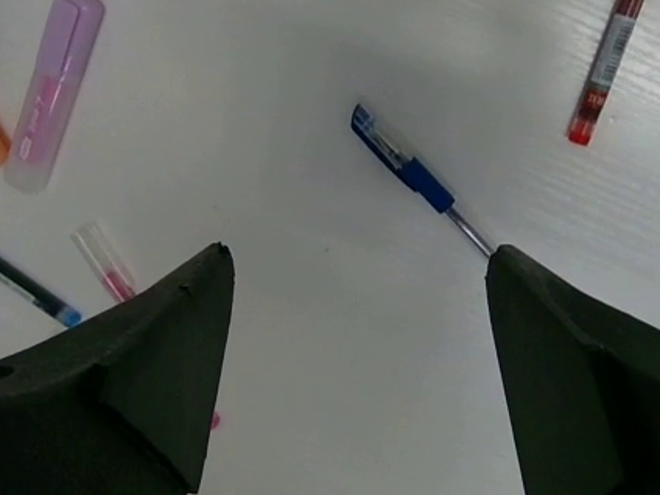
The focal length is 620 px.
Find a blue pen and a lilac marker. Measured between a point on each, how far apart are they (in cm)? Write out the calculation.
Blue pen: pixel (407, 165), depth: about 29.4 cm
Lilac marker: pixel (73, 17), depth: about 30.4 cm
Gap in the image plane: about 18.1 cm
Depth gap = 30.4 - 29.4 = 1.0 cm
Total distance = sqrt(gap in the image plane^2 + depth gap^2) = sqrt(18.1^2 + 1.0^2) = 18.1 cm
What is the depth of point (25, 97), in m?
0.339
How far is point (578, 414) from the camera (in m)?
0.087
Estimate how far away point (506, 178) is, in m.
0.290
